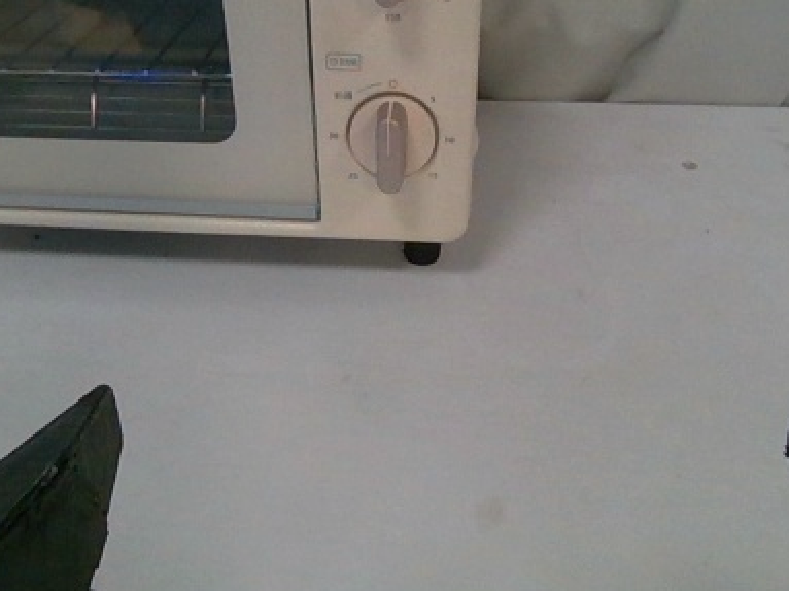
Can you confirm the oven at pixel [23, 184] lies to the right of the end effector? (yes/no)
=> No
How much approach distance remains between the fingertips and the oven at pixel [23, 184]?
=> 249 millimeters
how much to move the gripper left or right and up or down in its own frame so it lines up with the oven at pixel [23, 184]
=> 164 millimeters left / 98 millimeters down
